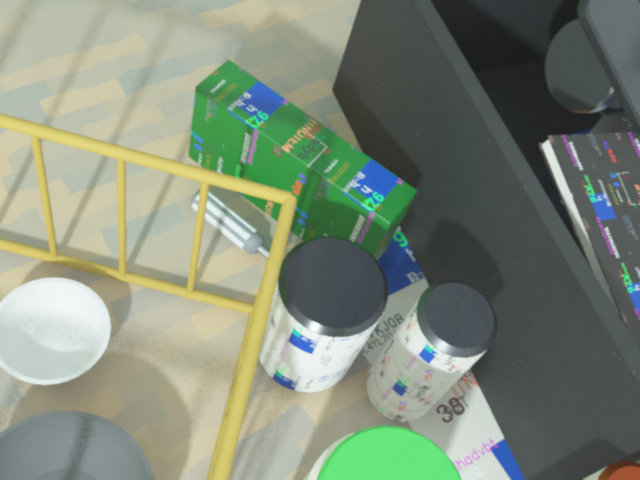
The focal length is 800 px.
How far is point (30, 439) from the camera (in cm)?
51.4
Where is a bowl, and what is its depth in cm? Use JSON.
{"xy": [52, 330], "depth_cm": 57.4}
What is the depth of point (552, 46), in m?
0.651
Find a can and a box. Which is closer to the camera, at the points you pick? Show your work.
Can: at (431, 350), depth ~ 49.2 cm
Box: at (294, 161), depth ~ 59.2 cm
Depths: 49.2 < 59.2
Closer to the camera: can
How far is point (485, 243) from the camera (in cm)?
56.9
